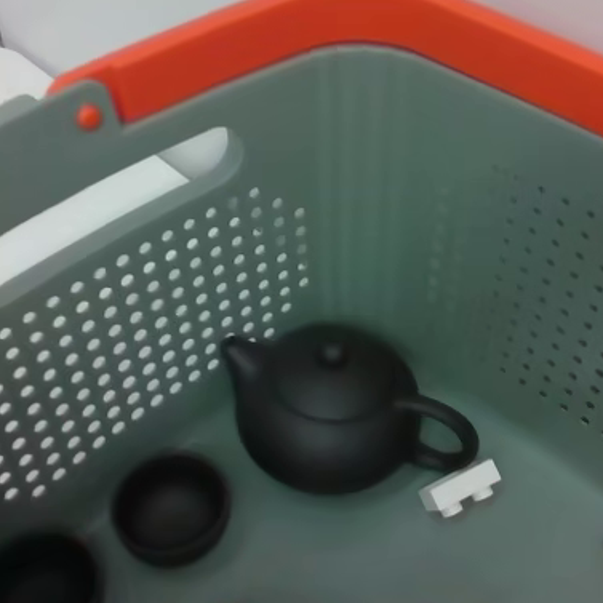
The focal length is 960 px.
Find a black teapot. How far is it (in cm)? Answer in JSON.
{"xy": [330, 405], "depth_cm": 40.4}
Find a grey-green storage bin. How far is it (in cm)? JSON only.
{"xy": [583, 250], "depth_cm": 36.5}
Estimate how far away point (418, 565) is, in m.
0.406
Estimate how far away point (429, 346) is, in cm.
45.9
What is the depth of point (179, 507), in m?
0.418
